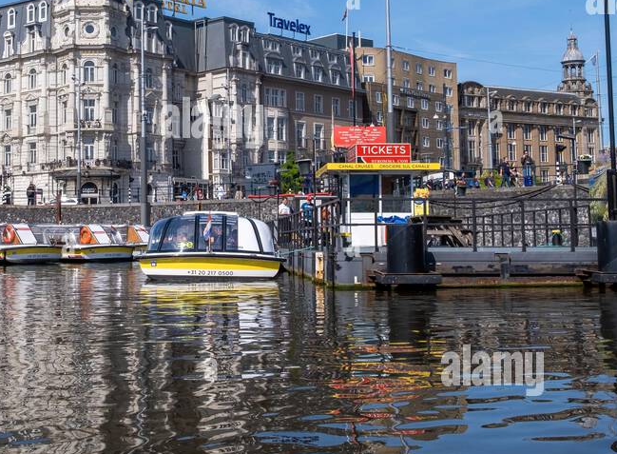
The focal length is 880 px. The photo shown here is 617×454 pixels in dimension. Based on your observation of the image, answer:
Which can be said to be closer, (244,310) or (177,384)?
(177,384)

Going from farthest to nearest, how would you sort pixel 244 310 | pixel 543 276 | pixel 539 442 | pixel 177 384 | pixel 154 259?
pixel 154 259 → pixel 543 276 → pixel 244 310 → pixel 177 384 → pixel 539 442

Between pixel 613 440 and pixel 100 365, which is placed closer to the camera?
pixel 613 440

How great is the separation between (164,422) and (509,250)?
2413cm

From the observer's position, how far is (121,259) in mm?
56038

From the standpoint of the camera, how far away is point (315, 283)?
31.3 metres

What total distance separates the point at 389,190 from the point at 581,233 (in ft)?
74.0

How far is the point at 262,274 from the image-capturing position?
33.5 metres

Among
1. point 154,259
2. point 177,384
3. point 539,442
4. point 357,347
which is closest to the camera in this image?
point 539,442

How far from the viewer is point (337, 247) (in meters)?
31.4

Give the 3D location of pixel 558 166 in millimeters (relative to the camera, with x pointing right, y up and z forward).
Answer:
(14364, 3580, 52830)

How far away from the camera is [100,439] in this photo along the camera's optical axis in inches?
326

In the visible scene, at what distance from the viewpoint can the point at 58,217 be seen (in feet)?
229

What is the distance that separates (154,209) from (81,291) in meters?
42.0

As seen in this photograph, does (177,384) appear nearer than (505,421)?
No

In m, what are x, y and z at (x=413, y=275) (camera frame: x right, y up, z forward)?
(3.08, -1.43, 26.97)

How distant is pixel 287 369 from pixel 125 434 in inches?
175

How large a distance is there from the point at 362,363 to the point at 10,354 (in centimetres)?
568

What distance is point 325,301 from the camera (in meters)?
24.7

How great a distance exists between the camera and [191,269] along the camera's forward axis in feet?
110

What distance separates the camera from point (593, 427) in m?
9.16

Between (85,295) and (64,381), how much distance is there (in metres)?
16.6

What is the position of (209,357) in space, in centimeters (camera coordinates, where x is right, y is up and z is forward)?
(-155, -202, 1380)
